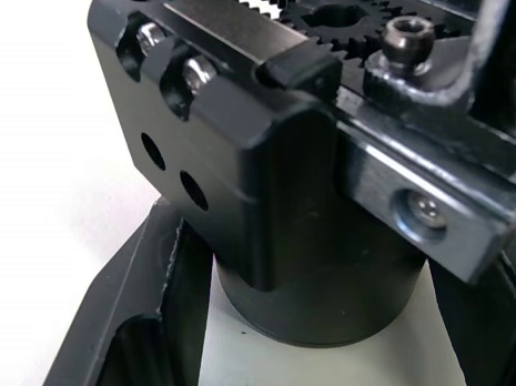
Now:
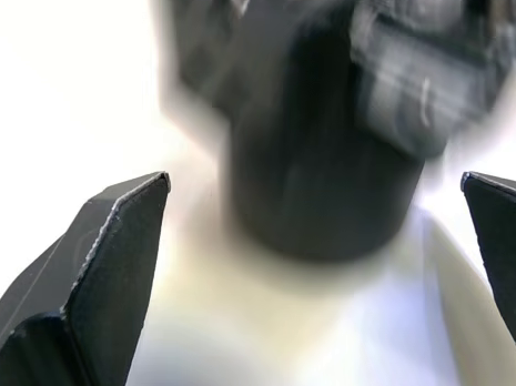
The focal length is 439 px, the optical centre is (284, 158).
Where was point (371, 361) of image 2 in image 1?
out of view
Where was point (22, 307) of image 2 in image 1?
on the gripper
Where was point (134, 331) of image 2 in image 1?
on the gripper
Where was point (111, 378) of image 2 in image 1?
on the gripper
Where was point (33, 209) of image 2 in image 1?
out of view
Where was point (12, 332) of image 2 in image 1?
on the gripper
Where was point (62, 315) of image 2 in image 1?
on the gripper
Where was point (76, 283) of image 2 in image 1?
on the gripper
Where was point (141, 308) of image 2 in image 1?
on the gripper
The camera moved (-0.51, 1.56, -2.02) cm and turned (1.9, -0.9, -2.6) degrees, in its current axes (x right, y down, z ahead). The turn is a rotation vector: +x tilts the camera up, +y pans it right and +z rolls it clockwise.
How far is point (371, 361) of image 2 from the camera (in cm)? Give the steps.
Match in image 1: out of view, so can't triangulate
Depth ≈ 8.9 cm
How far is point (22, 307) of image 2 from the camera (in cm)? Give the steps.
Match in image 1: it moves with the camera, so can't triangulate
Depth ≈ 5.7 cm
